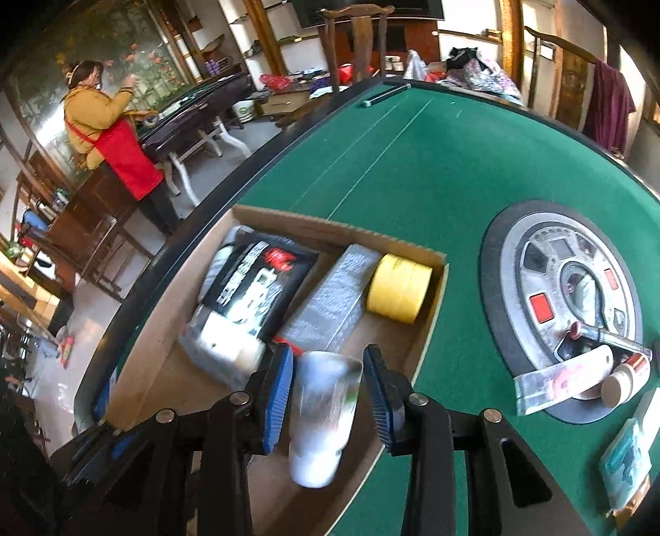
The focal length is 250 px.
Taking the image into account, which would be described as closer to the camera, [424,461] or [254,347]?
[424,461]

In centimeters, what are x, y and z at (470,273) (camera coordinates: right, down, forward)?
(11.7, -0.9, 18.1)

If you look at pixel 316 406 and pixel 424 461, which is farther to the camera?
pixel 316 406

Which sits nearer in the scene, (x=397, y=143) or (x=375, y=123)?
(x=397, y=143)

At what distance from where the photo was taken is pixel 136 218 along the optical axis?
1979 mm

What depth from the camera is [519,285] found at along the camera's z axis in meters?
0.16

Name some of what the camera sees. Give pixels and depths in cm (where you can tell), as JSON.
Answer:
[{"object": "blurred white tube", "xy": [321, 417], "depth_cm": 11.8}, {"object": "red apron", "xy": [111, 140]}, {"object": "round silver panel", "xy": [536, 297], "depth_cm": 15.3}, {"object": "yellow tape roll", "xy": [398, 287], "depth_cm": 14.7}, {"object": "teal packet", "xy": [627, 462]}, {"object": "small bottle", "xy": [623, 379]}]

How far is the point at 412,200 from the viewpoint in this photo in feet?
0.76

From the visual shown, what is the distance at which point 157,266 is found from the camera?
27.4 centimetres

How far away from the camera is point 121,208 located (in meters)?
1.92

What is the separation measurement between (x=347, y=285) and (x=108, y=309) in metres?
2.16

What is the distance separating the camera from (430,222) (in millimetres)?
215

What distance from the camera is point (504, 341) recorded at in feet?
0.48

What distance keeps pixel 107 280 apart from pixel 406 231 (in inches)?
80.04

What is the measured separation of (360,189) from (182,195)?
7.136ft

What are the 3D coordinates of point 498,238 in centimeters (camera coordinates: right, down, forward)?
(15.5, -4.1, 18.8)

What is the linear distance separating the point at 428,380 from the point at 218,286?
0.515ft

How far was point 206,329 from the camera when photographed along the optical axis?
6.13 inches
